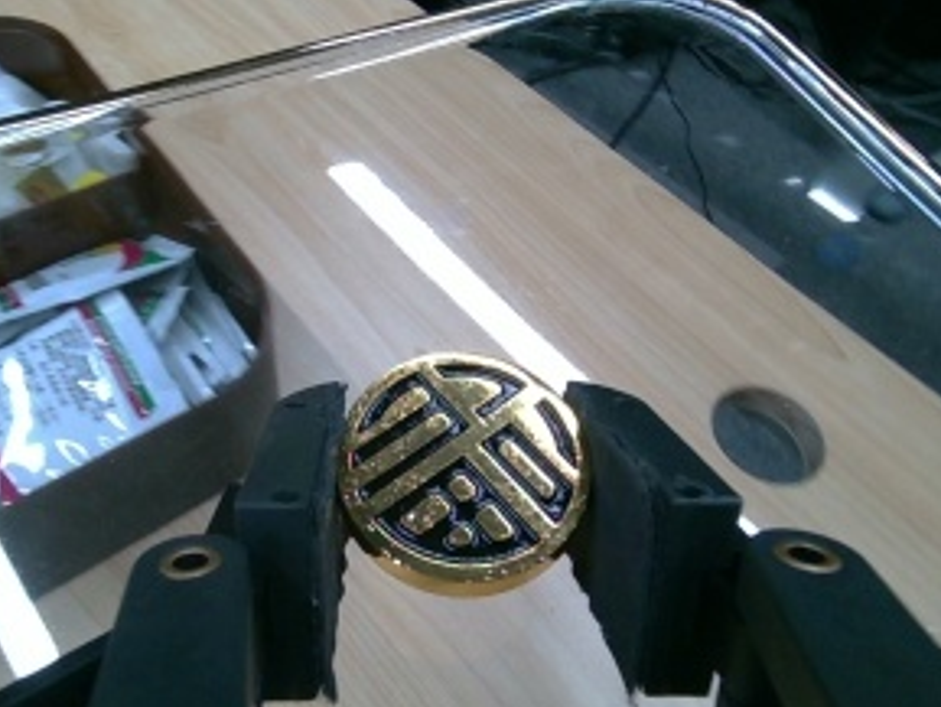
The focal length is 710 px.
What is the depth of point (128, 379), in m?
0.241
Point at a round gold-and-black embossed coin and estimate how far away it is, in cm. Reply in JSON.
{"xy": [463, 457], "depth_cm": 9.2}
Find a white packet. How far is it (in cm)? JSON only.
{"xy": [50, 399], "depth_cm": 23.7}
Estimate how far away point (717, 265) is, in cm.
36.6
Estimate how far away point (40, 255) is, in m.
0.297
